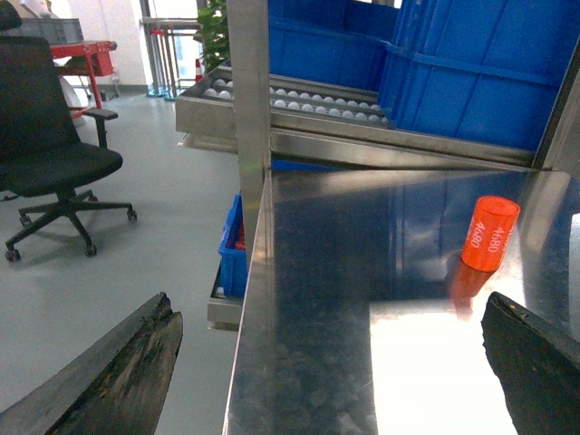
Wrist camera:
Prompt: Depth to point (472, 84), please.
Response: Roughly 29.5 inches

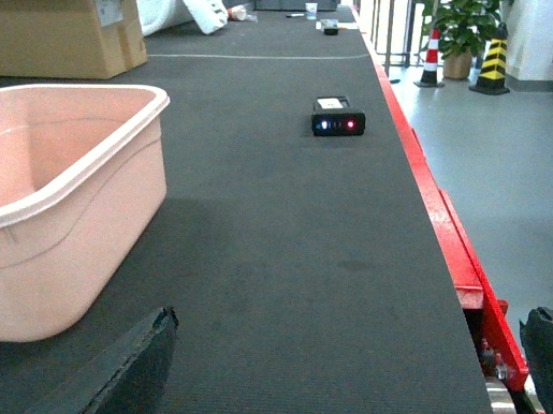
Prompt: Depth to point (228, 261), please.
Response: Roughly 18.9 inches

